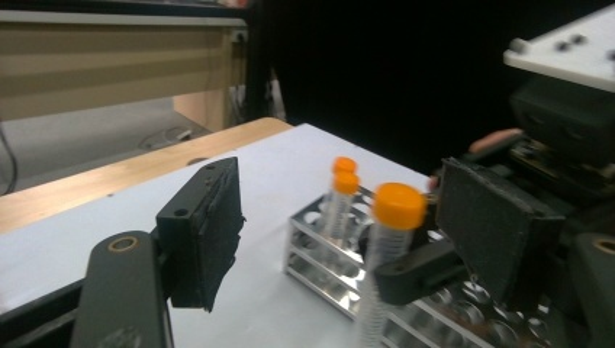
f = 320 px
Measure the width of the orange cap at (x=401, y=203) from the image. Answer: 20 millimetres.
